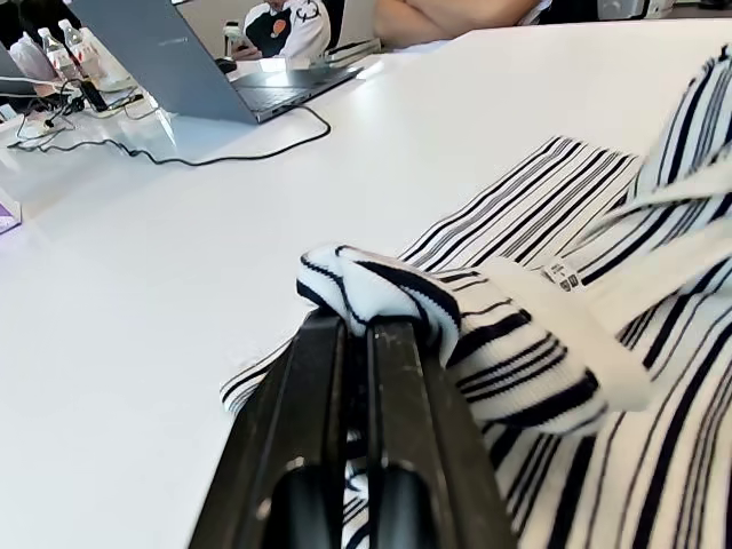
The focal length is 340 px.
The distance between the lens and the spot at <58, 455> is 19 centimetres.
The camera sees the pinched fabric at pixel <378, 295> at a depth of 7 centimetres.
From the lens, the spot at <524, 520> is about 12 centimetres away.
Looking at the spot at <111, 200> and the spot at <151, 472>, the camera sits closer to the spot at <151, 472>.
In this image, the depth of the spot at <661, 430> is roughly 14 centimetres.
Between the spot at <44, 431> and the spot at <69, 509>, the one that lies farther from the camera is the spot at <44, 431>.
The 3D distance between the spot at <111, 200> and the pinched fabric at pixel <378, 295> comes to 52 centimetres.
